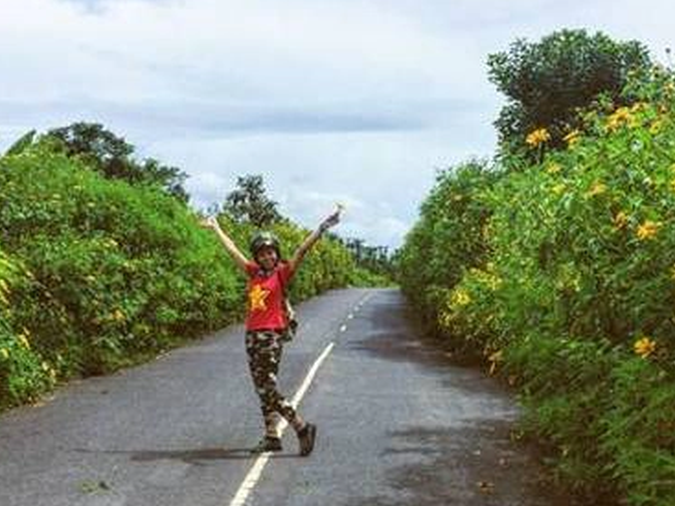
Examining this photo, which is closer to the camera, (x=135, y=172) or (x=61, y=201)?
(x=61, y=201)

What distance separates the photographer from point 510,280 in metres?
12.2

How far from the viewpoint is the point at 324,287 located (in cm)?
6492

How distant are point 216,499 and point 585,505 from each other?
9.70ft

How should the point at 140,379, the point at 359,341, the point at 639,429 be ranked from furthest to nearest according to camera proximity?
1. the point at 359,341
2. the point at 140,379
3. the point at 639,429

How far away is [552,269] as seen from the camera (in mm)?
8486

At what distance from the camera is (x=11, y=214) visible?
15.4 m

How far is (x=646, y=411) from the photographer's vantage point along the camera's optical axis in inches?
226

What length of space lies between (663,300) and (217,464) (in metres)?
4.93

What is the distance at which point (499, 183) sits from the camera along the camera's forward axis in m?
21.1

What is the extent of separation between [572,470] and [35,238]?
1065 cm

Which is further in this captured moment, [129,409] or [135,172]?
[135,172]

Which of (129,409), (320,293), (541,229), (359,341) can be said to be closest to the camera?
(541,229)

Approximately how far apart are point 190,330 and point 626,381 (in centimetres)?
1973

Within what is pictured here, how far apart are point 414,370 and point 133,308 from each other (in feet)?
17.2

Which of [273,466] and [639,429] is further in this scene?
[273,466]

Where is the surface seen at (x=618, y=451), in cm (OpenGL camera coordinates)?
(187, -132, -661)

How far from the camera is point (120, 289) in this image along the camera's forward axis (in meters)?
18.3

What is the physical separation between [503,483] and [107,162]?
5689 cm

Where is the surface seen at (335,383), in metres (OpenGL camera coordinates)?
(-0.03, -2.03, -15.60)

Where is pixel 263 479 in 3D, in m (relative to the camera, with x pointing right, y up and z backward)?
(-0.64, -1.97, -8.69)

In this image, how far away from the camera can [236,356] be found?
65.0 ft

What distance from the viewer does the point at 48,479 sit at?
861 centimetres
